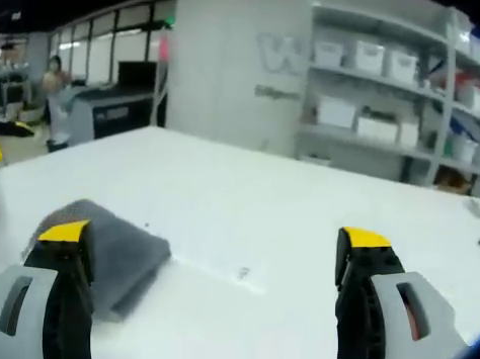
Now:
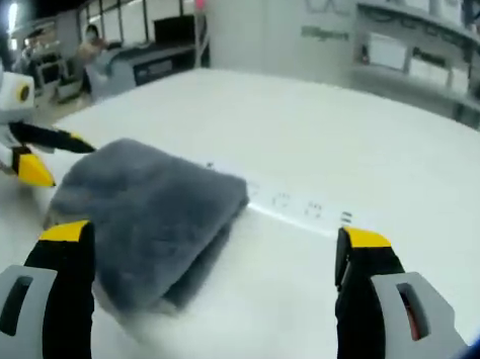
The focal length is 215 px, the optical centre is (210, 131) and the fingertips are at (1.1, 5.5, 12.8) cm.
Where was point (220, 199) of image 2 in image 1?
[149, 250]
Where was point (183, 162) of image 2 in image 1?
[125, 222]
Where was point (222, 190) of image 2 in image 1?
[151, 245]
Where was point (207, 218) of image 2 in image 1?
[140, 261]
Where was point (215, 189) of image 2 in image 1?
[146, 243]
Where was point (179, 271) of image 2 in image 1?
[120, 293]
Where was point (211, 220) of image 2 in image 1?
[143, 263]
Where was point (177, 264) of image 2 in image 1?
[120, 289]
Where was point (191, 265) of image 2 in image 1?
[130, 291]
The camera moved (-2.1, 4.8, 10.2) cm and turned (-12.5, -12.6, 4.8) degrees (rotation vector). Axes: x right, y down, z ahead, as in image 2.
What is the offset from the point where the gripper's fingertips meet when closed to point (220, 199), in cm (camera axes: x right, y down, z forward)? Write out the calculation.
In image 1: (149, 250)
Lens distortion: too large to triangulate
Depth ≈ 18.8 cm
Right of the camera ≈ 0.9 cm
Down from the camera ≈ 6.2 cm
Offset = (right, down, depth) - fingertips = (0.9, 6.2, 18.8) - (1.1, 5.5, 12.8) = (-0.2, 0.7, 6.0) cm
Between the fingers? no
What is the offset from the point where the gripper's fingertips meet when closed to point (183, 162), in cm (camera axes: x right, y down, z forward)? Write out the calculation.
In image 1: (125, 222)
Lens distortion: too large to triangulate
Depth ≈ 23.6 cm
Right of the camera = (x - centre x) × depth / focal length = (183 - 210) × 23.6 / 215 = -3.0 cm
Down from the camera = (y - centre y) × depth / focal length = (162 - 131) × 23.6 / 215 = 3.4 cm
Offset = (right, down, depth) - fingertips = (-3.0, 3.4, 23.6) - (1.1, 5.5, 12.8) = (-4.1, -2.1, 10.8) cm
Between the fingers? no
